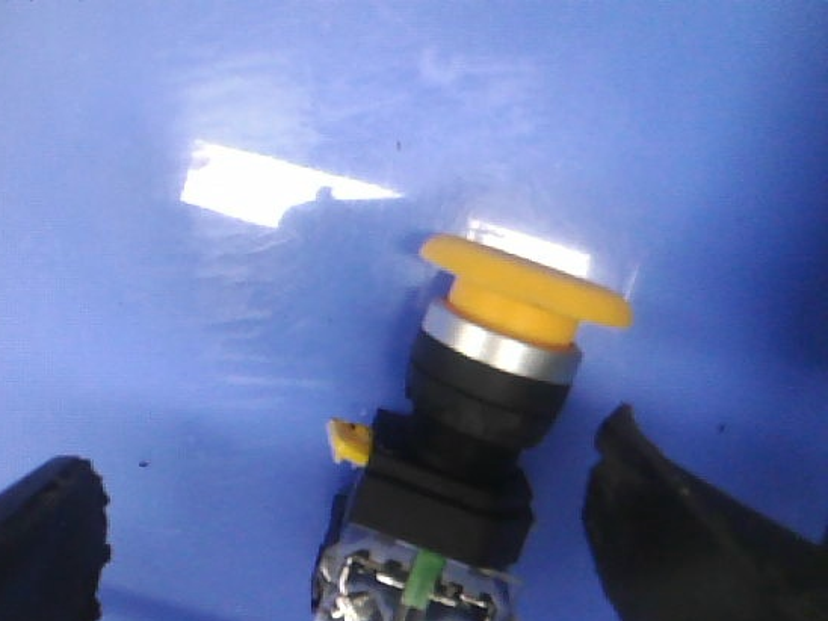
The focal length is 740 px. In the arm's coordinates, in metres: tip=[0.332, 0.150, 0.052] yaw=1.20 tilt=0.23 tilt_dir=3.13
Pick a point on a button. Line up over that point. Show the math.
Button: at (464, 469)
Spot straight below the gripper: (349, 500)
Gap right in the picture ≈ 0.020 m
Gap up in the picture ≈ 0.007 m
Picture right, in the arm's axes = (cos(yaw), sin(yaw)) = (cos(1.20), sin(1.20)) = (0.362, 0.932)
Picture up, in the arm's axes = (-sin(yaw), cos(yaw)) = (-0.932, 0.362)
Move = gap right × picture right + gap up × picture up = 0.020 × (0.362, 0.932) + 0.007 × (-0.932, 0.362) = (0.001, 0.021) m
New position = tip + move = (0.332, 0.150) + (0.001, 0.021) = (0.333, 0.171) m
Length of the move = √(0.001² + 0.021²) = 0.021 m
Already lined up (within 0.02 m)? 0.021 ≥ 0.02, so no
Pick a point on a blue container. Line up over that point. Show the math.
Blue container: at (163, 302)
Spot straight below the gripper: (349, 500)
Gap right in the picture ≈ -0.043 m
Gap up in the picture ≈ 0.031 m
Picture right, in the arm's axes = (cos(yaw), sin(yaw)) = (cos(1.20), sin(1.20)) = (0.362, 0.932)
Picture up, in the arm's axes = (-sin(yaw), cos(yaw)) = (-0.932, 0.362)
Move = gap right × picture right + gap up × picture up = -0.043 × (0.362, 0.932) + 0.031 × (-0.932, 0.362) = (-0.044, -0.029) m
New position = tip + move = (0.332, 0.150) + (-0.044, -0.029) = (0.288, 0.121) m
Length of the move = √((-0.044)² + (-0.029)²) = 0.053 m
Already lined up (within 0.02 m)? 0.053 ≥ 0.02, so no
